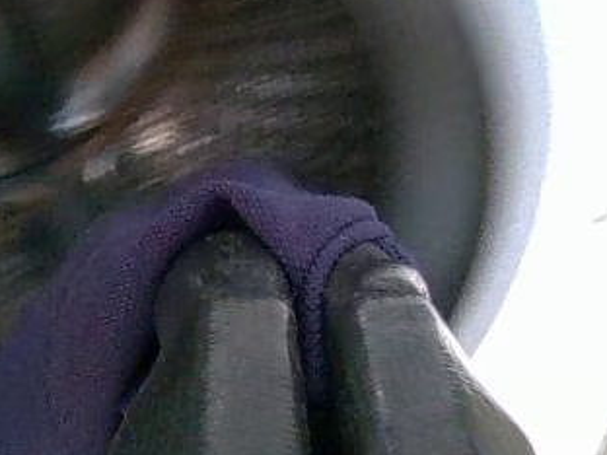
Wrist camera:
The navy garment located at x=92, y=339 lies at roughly 94 mm from the camera.
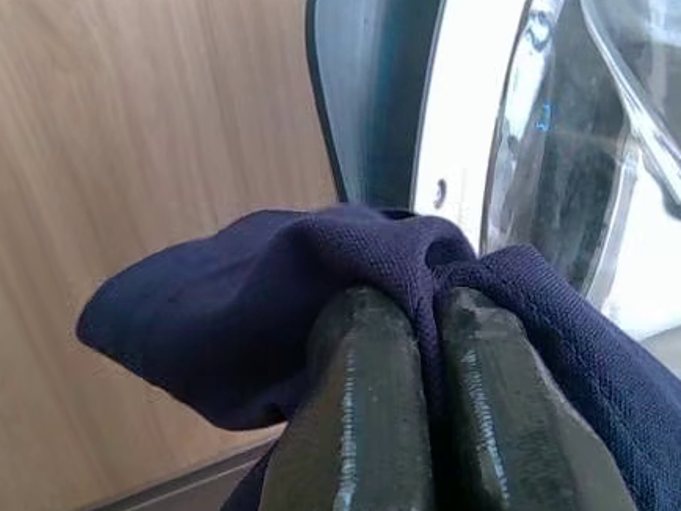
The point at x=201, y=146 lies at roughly 566 mm from the camera.
